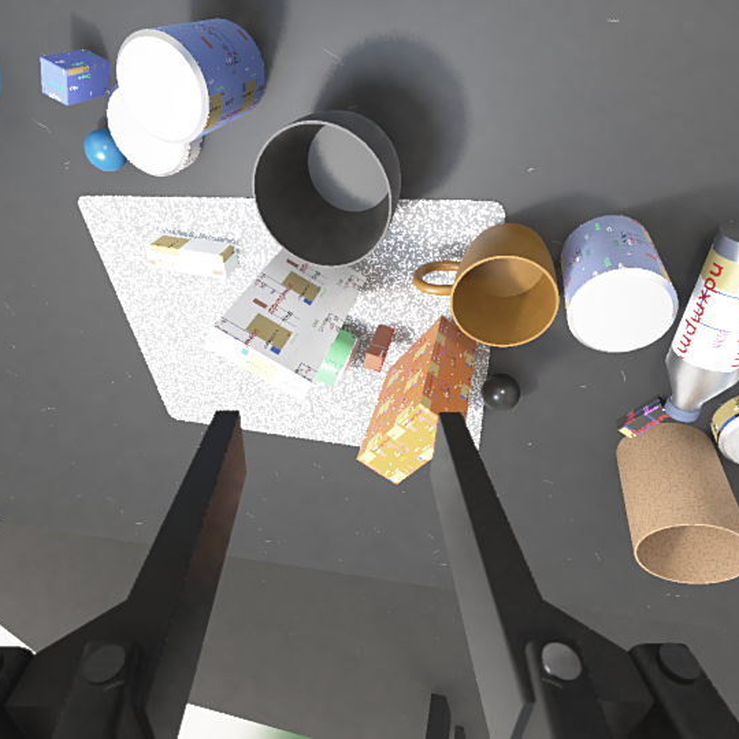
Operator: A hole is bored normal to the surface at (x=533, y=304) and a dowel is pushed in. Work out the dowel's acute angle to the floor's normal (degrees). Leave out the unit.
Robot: 85
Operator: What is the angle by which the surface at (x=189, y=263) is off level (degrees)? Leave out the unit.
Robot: 0
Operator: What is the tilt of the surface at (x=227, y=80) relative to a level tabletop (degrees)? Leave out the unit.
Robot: 90
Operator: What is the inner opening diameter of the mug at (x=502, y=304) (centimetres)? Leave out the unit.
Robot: 8.5
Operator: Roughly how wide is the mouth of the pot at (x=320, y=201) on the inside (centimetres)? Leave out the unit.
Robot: 11.3
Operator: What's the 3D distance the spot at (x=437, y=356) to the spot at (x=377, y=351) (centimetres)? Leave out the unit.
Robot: 7.2
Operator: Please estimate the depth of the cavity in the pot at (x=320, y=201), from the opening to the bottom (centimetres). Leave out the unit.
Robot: 8.9
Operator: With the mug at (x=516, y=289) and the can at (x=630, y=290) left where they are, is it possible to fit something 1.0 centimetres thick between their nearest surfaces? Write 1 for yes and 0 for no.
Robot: 0
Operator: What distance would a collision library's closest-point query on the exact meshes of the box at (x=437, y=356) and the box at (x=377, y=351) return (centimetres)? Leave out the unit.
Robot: 2.1
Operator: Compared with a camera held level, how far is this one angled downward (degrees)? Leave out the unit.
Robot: 49
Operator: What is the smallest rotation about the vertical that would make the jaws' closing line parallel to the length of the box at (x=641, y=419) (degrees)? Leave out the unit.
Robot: 61
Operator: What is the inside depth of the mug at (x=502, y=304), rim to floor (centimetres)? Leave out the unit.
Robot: 7.8
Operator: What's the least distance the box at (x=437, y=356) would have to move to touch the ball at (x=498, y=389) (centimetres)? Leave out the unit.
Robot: 3.6
